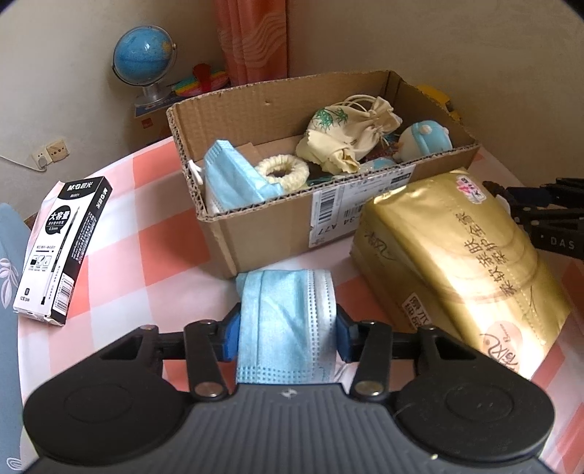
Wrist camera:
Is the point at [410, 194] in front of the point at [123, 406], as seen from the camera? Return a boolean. False
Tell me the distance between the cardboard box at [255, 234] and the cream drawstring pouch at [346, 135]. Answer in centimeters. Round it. About 15 centimetres
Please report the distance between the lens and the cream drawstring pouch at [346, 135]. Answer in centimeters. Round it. About 23 centimetres
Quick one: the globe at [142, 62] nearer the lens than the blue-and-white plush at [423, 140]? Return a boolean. False
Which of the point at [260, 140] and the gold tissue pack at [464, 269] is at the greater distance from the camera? The point at [260, 140]
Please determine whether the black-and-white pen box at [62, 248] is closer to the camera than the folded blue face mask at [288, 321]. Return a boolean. False
